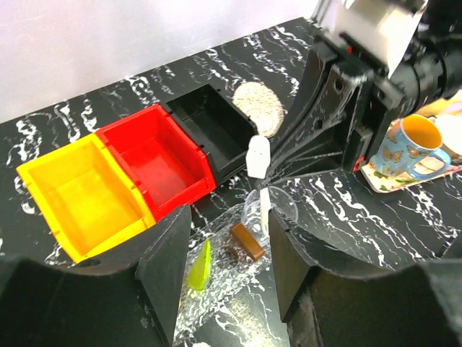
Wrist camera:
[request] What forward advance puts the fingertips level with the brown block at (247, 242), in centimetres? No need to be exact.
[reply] 11 centimeters
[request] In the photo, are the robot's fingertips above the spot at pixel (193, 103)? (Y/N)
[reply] N
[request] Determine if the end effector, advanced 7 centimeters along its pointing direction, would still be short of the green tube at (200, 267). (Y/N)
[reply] N
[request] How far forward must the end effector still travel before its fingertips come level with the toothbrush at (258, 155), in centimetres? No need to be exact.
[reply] 7 centimeters
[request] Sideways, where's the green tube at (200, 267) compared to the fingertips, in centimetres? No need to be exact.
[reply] 3 centimeters to the left
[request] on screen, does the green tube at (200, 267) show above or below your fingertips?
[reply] below
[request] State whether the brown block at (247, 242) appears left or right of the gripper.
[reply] right
